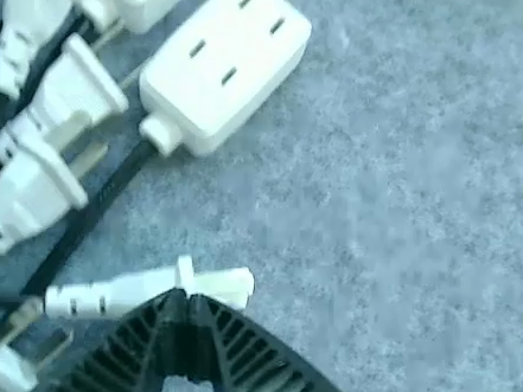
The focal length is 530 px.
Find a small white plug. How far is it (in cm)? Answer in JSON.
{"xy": [146, 289], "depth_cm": 13.0}
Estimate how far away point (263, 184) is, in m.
0.160
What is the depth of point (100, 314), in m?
0.132
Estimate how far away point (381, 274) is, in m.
0.156
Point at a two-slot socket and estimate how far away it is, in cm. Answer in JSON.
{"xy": [223, 62], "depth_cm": 14.7}
